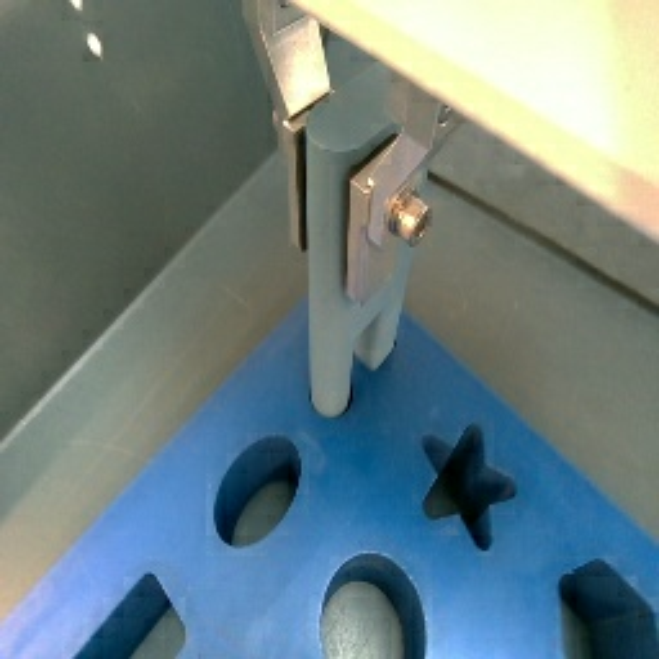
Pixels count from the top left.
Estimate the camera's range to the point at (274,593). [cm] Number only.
16.6
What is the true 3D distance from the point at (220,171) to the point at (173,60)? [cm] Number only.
7.0
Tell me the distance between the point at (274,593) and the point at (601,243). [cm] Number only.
29.9
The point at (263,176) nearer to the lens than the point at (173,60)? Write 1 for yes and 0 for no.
0
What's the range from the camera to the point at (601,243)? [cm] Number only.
30.2
